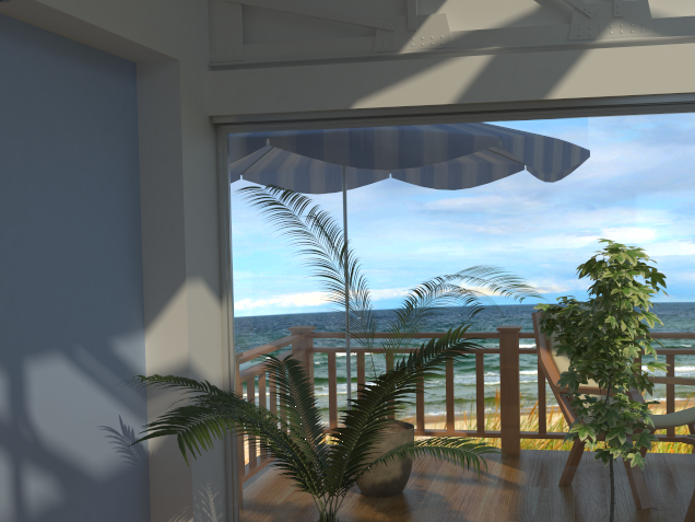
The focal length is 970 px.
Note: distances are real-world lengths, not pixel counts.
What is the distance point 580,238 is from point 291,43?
1.56m

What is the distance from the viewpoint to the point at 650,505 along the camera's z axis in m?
4.18

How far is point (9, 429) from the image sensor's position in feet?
10.7

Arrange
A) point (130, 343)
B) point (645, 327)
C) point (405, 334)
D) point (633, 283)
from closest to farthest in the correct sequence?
point (633, 283) → point (645, 327) → point (130, 343) → point (405, 334)

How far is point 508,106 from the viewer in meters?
4.18

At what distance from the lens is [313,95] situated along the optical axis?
14.3 feet

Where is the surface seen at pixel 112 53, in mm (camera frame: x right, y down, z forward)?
(-955, -843, 3985)

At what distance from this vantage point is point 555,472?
4.27 meters

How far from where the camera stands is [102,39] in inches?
146

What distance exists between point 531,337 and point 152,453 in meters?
1.75

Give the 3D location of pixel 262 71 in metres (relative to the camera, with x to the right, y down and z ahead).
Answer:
(-0.38, -0.85, 4.40)

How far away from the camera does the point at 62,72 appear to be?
3.63 m

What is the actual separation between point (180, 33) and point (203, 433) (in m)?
1.97

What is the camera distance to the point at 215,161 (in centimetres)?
456

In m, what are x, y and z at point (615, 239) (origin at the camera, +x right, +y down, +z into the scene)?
(1.16, -0.09, 4.18)

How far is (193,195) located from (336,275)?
0.74 metres

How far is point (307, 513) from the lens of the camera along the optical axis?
4.55 meters

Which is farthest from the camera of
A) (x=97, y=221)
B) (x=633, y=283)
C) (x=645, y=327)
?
(x=97, y=221)

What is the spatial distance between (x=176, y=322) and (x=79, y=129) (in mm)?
946

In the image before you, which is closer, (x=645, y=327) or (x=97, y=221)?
(x=645, y=327)

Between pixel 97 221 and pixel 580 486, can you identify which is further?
pixel 580 486

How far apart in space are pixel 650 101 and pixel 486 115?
2.28ft
